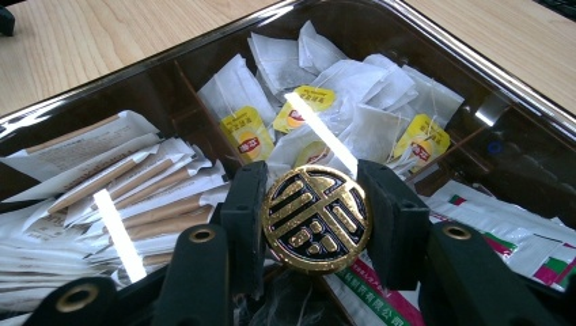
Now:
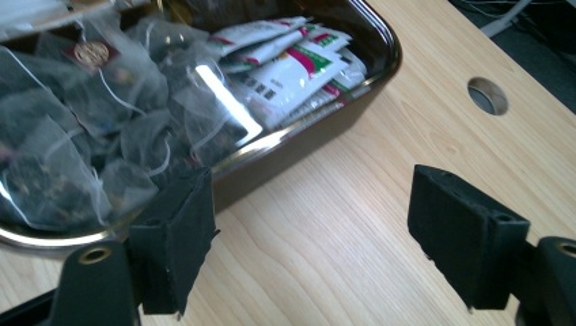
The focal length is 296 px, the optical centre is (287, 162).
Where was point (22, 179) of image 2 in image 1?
out of view
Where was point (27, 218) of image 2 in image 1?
out of view
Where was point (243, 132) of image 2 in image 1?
out of view
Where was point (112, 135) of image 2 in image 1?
out of view
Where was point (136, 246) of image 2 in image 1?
on the gripper
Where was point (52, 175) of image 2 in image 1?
out of view
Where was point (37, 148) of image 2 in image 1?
out of view
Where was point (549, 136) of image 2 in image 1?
out of view
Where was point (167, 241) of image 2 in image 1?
on the gripper
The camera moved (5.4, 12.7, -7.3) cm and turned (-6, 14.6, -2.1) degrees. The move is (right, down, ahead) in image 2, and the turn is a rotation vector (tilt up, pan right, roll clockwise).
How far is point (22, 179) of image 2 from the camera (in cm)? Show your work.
In image 1: out of view, so can't triangulate
Depth ≈ 12.8 cm
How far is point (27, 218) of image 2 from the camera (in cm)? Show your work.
In image 1: out of view, so can't triangulate
Depth ≈ 11.9 cm
